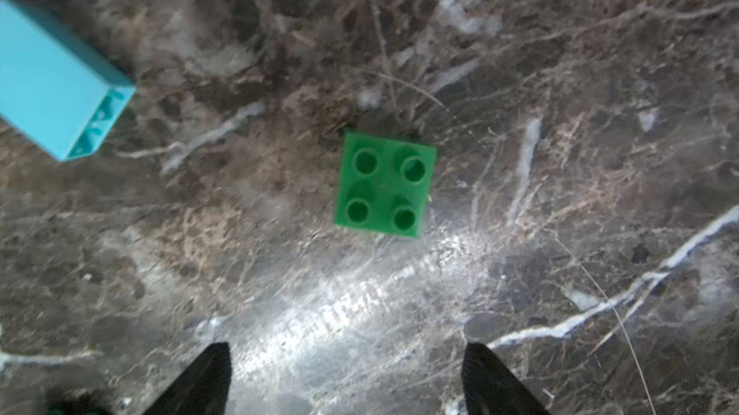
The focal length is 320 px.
(1) Scanning the image column by column from right to left, which do you reach first, the light blue brick at (44, 79) or the green four-stud brick at (385, 185)?
Solution: the green four-stud brick
(2) If this photo were flipped left-to-right, would the green four-stud brick at (385, 185) appear to the left or right of the light blue brick at (44, 79)?
Solution: left
